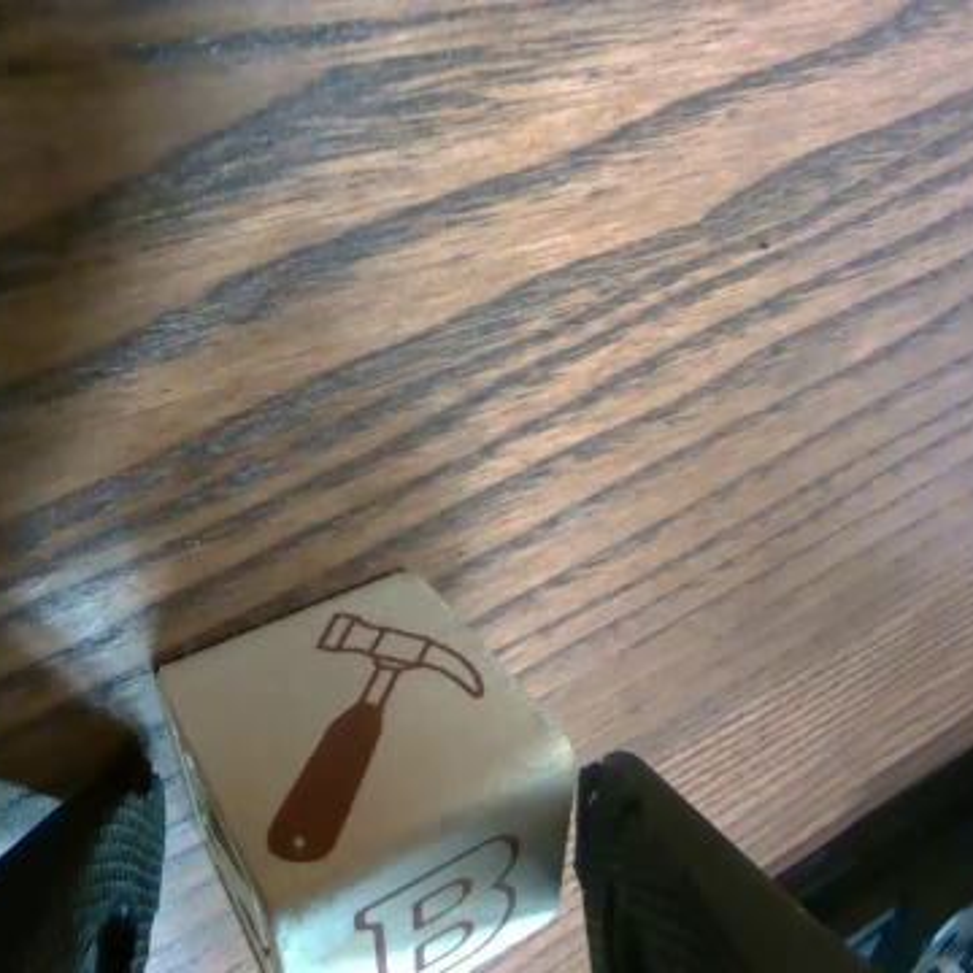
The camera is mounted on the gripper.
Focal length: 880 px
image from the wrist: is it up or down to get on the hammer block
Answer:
up
